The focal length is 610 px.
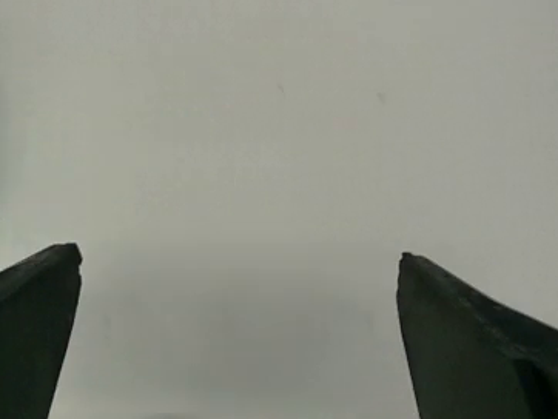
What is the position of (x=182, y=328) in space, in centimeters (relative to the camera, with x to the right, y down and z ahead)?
(-6.3, 7.7, 39.3)

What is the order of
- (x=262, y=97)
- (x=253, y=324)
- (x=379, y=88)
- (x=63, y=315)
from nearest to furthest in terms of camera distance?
(x=63, y=315), (x=253, y=324), (x=262, y=97), (x=379, y=88)

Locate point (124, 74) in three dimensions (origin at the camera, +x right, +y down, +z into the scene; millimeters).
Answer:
(-106, -92, 407)

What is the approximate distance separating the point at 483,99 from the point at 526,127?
0.044m

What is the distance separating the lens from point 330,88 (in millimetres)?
451

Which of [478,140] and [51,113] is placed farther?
[478,140]

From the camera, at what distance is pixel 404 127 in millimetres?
463

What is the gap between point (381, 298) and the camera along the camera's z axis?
0.436 m

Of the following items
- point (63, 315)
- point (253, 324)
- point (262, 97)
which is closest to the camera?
point (63, 315)

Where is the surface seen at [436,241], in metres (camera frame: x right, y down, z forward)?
(0.118, 0.023, 0.456)

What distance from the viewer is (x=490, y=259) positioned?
1.531 feet

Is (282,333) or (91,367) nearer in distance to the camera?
(91,367)

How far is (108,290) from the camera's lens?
0.383 meters

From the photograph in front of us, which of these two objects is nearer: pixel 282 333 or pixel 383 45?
pixel 282 333

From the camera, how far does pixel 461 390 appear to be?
0.103 metres

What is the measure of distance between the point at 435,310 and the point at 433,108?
38.1 cm

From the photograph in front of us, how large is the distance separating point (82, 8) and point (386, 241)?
26.9 centimetres

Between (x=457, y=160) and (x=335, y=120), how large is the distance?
0.339ft

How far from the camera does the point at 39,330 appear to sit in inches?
4.86

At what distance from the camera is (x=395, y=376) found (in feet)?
1.410

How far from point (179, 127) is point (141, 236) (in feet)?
0.261

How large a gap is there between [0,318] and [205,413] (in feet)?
1.000

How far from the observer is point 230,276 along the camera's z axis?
0.407 meters
